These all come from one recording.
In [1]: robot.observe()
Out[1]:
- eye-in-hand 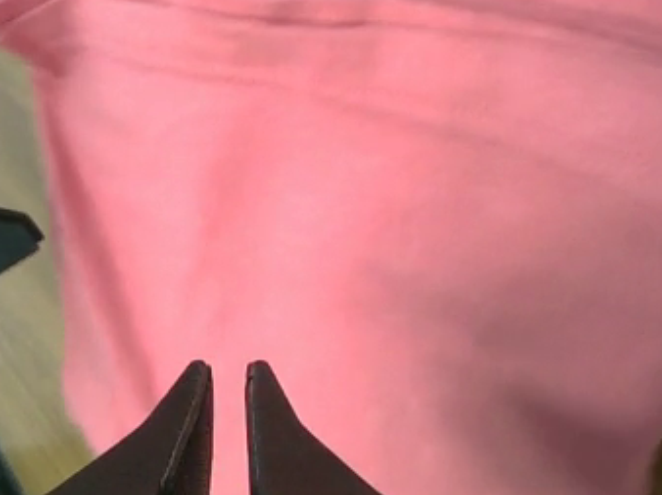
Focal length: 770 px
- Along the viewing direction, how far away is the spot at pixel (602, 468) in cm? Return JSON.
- {"estimate_cm": 15.3}
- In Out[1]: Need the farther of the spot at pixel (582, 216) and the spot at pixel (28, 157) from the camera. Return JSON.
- {"estimate": "spot at pixel (28, 157)"}
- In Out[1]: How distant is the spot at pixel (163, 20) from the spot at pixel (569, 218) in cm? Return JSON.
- {"estimate_cm": 14.4}
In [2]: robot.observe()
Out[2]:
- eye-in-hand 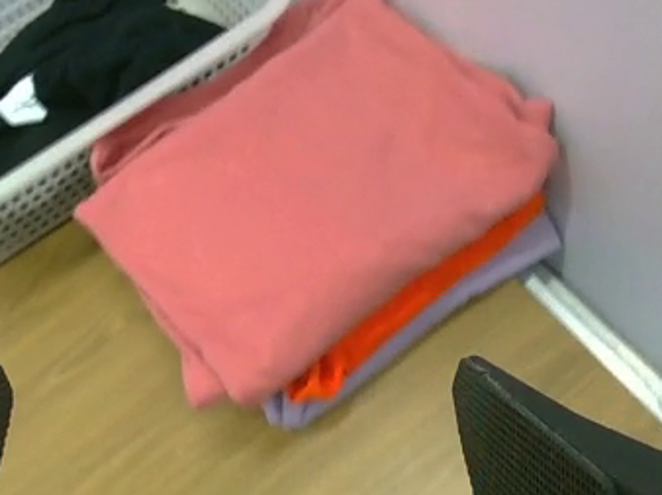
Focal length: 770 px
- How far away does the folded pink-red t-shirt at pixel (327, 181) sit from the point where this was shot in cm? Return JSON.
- {"estimate_cm": 48.2}
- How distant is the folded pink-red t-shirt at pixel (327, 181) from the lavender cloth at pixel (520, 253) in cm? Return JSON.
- {"estimate_cm": 13.3}
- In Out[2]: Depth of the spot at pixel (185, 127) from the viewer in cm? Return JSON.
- {"estimate_cm": 50.3}
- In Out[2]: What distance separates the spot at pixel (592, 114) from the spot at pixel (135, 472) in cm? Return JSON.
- {"estimate_cm": 34.4}
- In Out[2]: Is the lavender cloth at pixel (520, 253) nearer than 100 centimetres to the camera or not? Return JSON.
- {"estimate": true}
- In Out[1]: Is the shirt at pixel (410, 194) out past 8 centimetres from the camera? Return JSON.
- {"estimate": true}
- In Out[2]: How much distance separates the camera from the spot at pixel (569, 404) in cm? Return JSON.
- {"estimate_cm": 46.5}
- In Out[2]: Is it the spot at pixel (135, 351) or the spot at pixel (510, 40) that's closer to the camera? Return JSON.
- {"estimate": "spot at pixel (510, 40)"}
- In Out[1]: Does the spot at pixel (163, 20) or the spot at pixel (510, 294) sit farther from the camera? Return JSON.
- {"estimate": "spot at pixel (163, 20)"}
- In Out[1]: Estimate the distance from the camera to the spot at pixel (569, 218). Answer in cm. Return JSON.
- {"estimate_cm": 15.2}
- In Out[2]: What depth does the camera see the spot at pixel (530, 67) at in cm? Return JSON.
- {"estimate_cm": 45.0}
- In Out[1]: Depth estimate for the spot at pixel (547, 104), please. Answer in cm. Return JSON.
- {"estimate_cm": 15.2}
